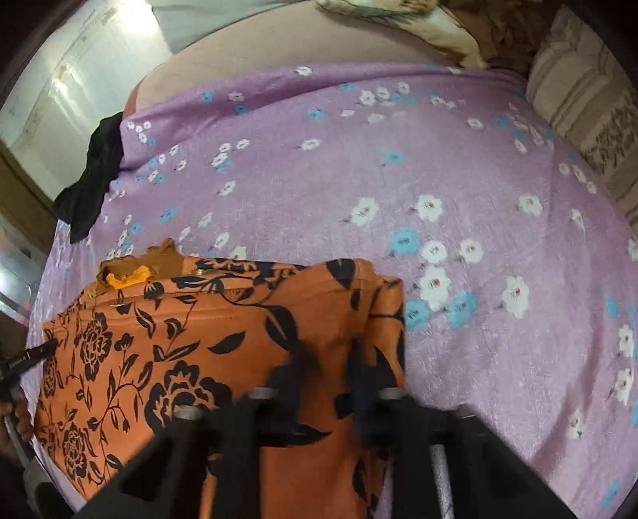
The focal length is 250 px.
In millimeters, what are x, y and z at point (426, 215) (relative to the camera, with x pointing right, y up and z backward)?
(76, 48, -165)

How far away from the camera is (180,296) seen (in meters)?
0.164

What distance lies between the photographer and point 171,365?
13.4 centimetres

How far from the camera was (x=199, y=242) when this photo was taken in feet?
0.686

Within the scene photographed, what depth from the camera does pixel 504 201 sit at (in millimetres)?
152

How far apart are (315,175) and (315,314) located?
0.466ft

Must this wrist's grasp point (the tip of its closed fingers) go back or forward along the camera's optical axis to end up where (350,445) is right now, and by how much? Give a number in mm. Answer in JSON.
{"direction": "back", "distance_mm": 30}

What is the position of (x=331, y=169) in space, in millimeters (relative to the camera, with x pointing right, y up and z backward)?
(8, 105, -214)

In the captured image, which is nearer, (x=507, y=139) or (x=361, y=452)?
(x=361, y=452)

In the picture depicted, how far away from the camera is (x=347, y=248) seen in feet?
0.555

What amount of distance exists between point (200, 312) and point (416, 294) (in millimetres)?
142

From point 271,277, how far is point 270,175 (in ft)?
0.424

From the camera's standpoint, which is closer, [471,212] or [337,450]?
[337,450]

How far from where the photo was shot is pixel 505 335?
112 millimetres

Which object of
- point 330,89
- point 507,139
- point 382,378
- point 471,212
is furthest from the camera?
point 330,89

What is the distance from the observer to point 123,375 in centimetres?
13.5

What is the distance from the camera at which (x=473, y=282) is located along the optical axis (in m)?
0.134

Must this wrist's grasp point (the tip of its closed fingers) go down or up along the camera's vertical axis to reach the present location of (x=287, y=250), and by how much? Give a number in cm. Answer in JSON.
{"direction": "up", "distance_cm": 5.9}

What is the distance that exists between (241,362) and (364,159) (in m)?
0.201

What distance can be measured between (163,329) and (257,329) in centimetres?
8.1

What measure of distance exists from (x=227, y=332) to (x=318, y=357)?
0.061 meters

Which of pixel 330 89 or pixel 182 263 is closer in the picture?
pixel 182 263

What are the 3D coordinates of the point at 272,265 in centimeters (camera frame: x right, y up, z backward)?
(-3.6, 1.1, -16.9)

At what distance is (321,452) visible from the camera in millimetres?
96

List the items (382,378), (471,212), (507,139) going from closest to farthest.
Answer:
(382,378), (471,212), (507,139)

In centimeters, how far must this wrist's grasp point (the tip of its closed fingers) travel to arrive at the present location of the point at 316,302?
2.6

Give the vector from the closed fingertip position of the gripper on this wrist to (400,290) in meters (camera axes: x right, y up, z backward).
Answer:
(0.043, 0.031, -0.008)
